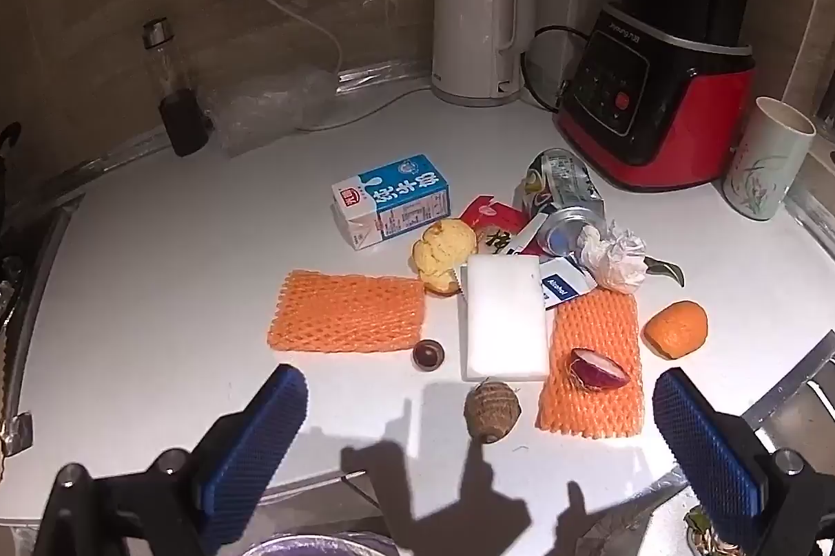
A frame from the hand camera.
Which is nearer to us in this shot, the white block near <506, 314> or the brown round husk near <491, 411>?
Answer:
the brown round husk
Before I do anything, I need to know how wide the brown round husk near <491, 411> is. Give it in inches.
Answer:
1.5 in
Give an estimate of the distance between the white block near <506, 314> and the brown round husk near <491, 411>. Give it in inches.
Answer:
3.1 in
